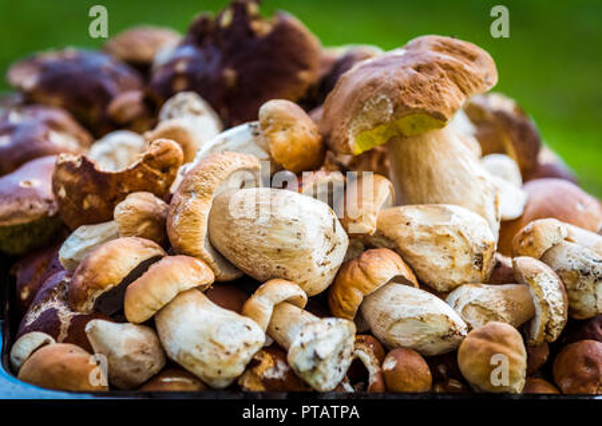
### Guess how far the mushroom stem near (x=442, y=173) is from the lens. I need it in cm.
51

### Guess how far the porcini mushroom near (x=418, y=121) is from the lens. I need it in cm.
47

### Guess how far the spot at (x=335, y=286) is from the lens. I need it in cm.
46

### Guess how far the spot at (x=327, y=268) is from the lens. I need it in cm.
45

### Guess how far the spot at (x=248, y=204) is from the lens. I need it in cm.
44

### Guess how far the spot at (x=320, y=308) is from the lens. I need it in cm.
46

